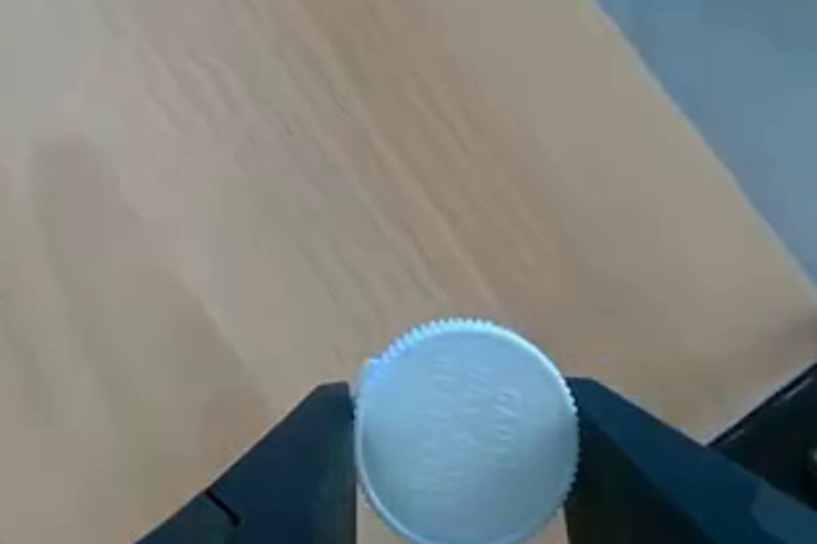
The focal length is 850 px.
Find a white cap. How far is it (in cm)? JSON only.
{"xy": [464, 430], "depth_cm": 9.2}
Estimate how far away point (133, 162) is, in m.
0.190
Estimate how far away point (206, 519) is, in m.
0.069
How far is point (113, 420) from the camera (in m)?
0.183
